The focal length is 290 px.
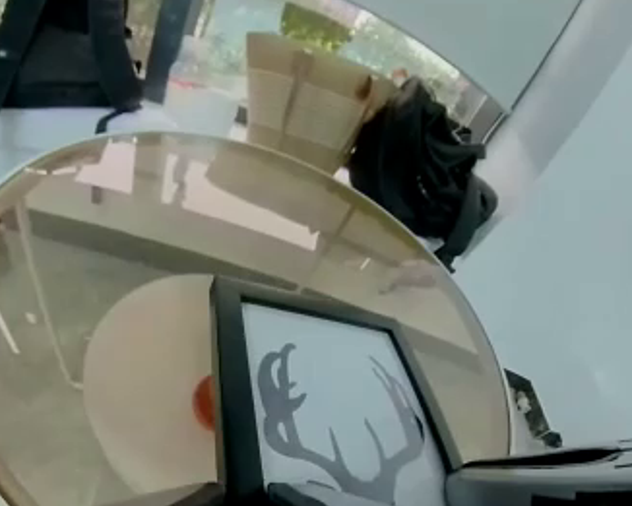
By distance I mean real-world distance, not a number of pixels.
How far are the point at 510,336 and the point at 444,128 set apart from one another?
0.831 m

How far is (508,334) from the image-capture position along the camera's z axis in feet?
3.375

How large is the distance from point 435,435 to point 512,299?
3.201 ft

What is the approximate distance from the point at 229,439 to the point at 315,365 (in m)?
0.056

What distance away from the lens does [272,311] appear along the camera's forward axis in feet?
0.465

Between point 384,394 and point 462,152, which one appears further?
point 462,152

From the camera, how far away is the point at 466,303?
43.5cm

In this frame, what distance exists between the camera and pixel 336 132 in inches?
26.99

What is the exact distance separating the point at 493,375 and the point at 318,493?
1.132 feet

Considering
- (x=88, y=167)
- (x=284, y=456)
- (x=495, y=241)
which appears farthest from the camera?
(x=495, y=241)

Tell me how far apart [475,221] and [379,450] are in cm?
70.5

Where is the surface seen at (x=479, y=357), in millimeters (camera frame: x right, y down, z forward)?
(219, 122, 358)

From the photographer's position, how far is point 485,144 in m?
0.895

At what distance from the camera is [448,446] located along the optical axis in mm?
140

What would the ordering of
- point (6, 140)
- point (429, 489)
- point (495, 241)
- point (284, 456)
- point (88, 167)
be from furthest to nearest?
1. point (495, 241)
2. point (6, 140)
3. point (88, 167)
4. point (429, 489)
5. point (284, 456)

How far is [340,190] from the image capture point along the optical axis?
0.559 metres

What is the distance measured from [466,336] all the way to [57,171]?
54.3 centimetres

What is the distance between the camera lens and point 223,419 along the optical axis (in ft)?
0.314

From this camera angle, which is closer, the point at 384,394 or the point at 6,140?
the point at 384,394

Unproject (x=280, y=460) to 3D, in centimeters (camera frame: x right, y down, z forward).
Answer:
(-1.1, 8.3, 9.8)

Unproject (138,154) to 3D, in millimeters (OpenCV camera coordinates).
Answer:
(-234, -152, 367)

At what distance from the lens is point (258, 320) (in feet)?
0.441

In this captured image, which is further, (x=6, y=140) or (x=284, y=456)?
(x=6, y=140)
